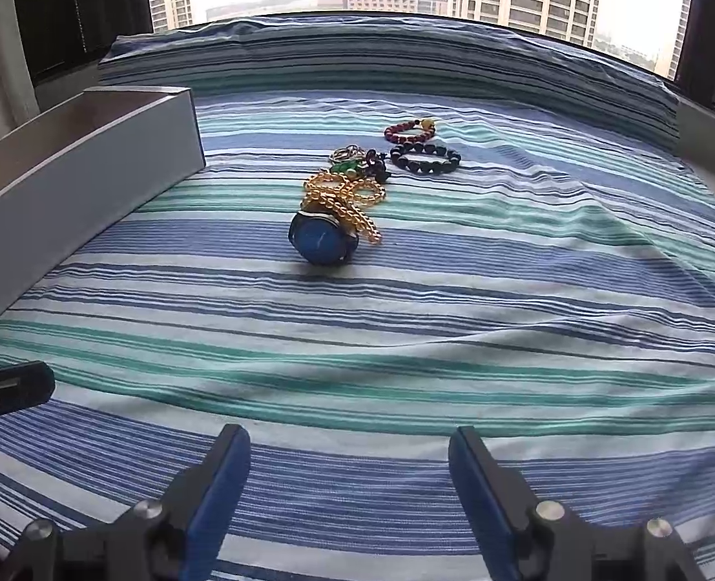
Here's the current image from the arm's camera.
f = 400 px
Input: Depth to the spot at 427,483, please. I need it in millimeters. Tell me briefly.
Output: The estimated depth of the spot at 427,483 from the camera is 183 millimeters.
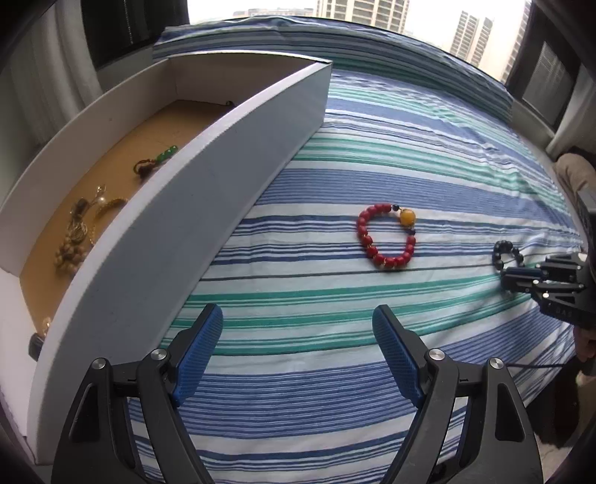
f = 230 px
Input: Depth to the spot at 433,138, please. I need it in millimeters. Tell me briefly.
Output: The estimated depth of the spot at 433,138 from the camera is 315 millimeters.
